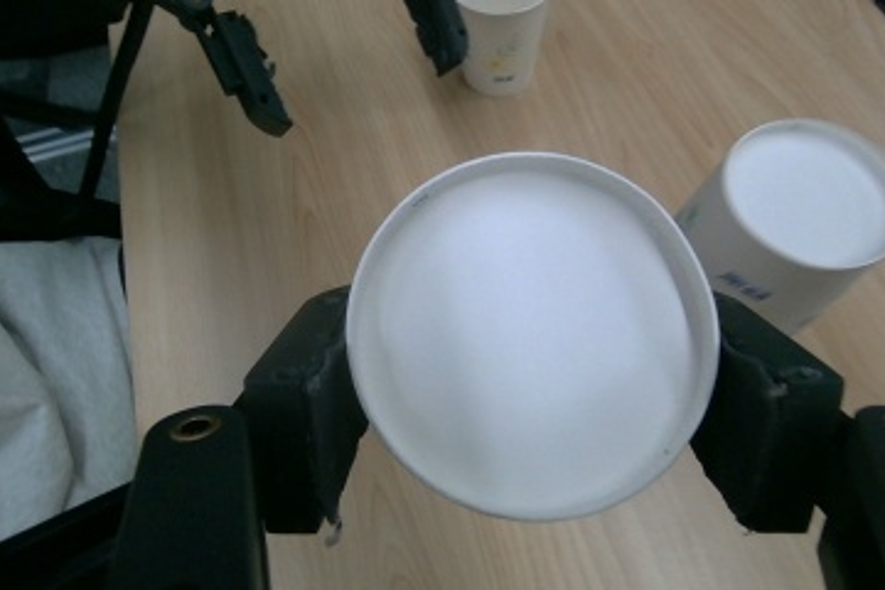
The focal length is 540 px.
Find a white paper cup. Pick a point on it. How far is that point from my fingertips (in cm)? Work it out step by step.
Where the fingertips would meet: at (515, 325), depth ≈ 11.2 cm
White paper cup: at (795, 217), depth ≈ 17.5 cm
Ahead = object depth − fingertip depth = 17.5 − 11.2 = 6.3 cm
Right of the fingertips ≈ 9.7 cm
Down from the fingertips ≈ -3.2 cm
Total distance = √(ahead² + right² + down²) = √(6.3² + 9.7² + (-3.2)²) = 12.0 cm
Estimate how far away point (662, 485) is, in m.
0.289
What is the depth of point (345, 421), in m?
0.079
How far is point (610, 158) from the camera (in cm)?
37.5
